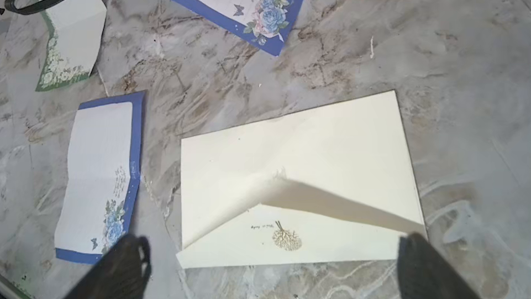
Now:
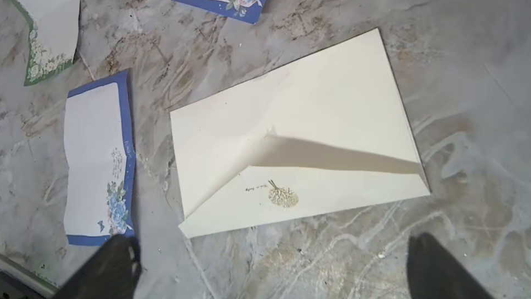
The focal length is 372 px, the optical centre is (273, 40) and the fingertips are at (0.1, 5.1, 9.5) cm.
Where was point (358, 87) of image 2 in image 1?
[370, 143]
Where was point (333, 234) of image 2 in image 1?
[331, 284]
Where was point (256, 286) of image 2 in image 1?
out of view
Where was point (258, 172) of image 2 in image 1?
[266, 211]
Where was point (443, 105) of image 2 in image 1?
[450, 173]
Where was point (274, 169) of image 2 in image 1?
[282, 211]
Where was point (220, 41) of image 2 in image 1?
[240, 78]
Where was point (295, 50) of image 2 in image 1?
[313, 98]
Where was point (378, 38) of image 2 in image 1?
[394, 100]
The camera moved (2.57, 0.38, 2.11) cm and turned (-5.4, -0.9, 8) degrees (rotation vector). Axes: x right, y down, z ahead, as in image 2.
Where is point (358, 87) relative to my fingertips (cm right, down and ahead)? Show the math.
Match in image 1: (370, 143)
Lens distortion: small
Corrected for the turn = (370, 143) rotated by (5.4, 0.9, -8) degrees = (385, 92)
Shift in x = 385 - 358 = 27 px
Pixels from centre = 385 - 273 = 112 px
Depth = (focal length * move right - pixels from centre * move ahead) / shift = (372 * 2.57 - 112 * 2.11) / 27 = (956.04 - 236.32) / 27 = 719.72 / 27 = 26.7 cm
Right of the camera: about 6.1 cm
Down from the camera: about 3.1 cm
Offset = (right, down, depth) - fingertips = (6.1, 3.1, 26.7) - (0.1, 5.1, 9.5) = (6.0, -2.0, 17.2) cm
Between the fingers? no
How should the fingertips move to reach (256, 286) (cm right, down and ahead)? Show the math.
Match in image 1: out of view, so can't triangulate
Depth by eye: about 30.1 cm
Right of the camera: about -1.4 cm
Down from the camera: about 18.5 cm
Offset = (right, down, depth) - fingertips = (-1.4, 18.5, 30.1) - (0.1, 5.1, 9.5) = (-1.5, 13.4, 20.6) cm
Between the fingers? no
